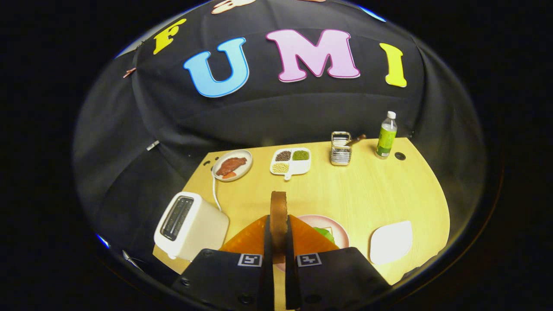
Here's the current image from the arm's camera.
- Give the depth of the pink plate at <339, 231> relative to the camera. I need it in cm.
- Depth: 29.4 cm.
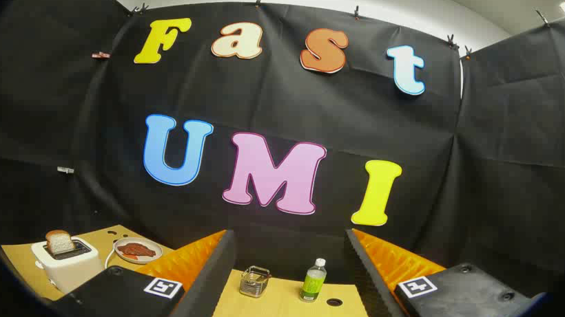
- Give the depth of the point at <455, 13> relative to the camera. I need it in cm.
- Depth: 76.6 cm.
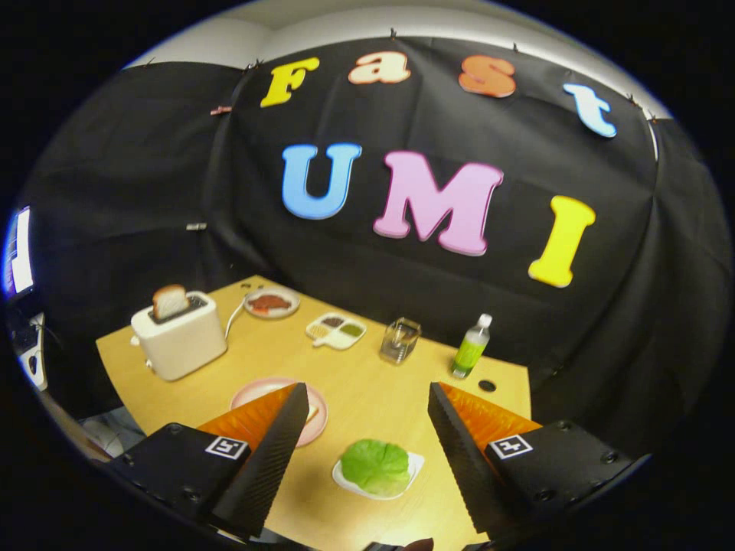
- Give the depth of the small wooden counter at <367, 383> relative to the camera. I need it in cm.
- Depth: 54.6 cm.
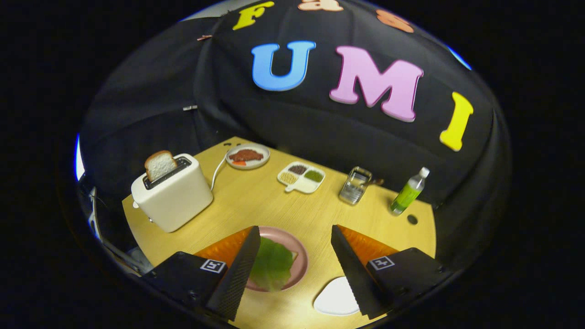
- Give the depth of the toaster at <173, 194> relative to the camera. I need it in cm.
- Depth: 26.5 cm.
